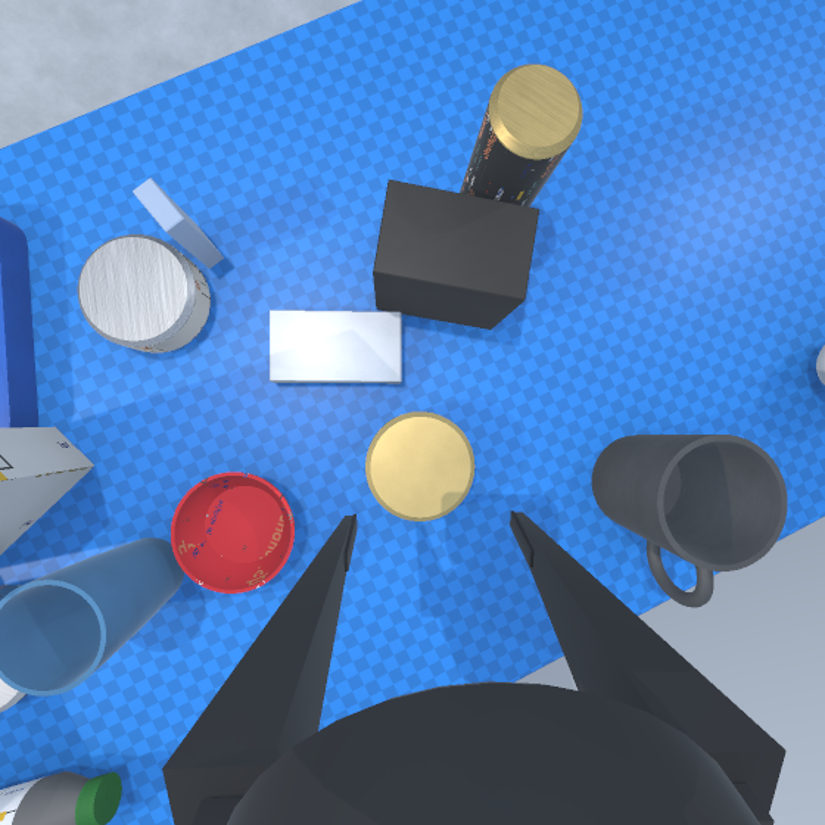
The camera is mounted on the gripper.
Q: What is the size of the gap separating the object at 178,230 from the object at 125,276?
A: 0.6 centimetres.
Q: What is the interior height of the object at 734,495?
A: 8.9 centimetres.
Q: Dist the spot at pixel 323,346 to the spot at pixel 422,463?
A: 12.1 centimetres.
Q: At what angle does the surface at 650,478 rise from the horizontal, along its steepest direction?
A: 88 deg.
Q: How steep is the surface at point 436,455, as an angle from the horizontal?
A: 0 deg.
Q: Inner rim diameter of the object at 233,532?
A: 8.6 centimetres.
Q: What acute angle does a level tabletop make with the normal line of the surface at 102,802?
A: 0 deg.
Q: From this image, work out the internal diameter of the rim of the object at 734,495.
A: 8.1 centimetres.
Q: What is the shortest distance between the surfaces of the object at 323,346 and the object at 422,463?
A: 2.6 centimetres.
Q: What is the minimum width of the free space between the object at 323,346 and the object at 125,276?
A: 5.1 centimetres.
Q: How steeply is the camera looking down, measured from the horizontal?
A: 86 deg.
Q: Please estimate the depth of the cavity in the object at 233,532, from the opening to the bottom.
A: 2.5 centimetres.
